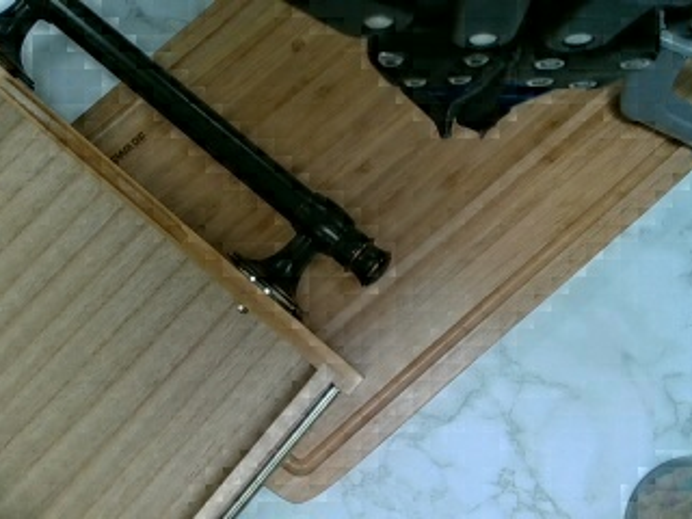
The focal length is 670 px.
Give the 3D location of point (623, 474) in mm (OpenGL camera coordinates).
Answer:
(170, -132, -416)

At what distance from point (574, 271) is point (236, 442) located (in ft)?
0.768

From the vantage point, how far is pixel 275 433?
13.48 inches

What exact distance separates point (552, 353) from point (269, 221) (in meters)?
0.199

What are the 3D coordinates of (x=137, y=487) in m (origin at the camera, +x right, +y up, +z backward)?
(-0.126, -0.138, -0.403)

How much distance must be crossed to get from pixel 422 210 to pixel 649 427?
0.634 feet

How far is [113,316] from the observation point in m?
0.417

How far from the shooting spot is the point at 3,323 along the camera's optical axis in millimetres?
420

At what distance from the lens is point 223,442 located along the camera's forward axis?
406mm

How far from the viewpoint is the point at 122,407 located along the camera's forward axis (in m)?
0.410

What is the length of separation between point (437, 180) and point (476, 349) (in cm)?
11.0

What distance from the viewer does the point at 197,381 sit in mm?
411

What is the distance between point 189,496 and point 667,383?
302 mm

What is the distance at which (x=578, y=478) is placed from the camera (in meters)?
0.417

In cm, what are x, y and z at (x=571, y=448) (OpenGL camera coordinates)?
(14.0, -11.7, -42.0)

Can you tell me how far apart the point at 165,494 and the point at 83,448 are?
2.28 inches

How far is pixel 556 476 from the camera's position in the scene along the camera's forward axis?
0.418 m

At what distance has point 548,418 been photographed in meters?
0.423
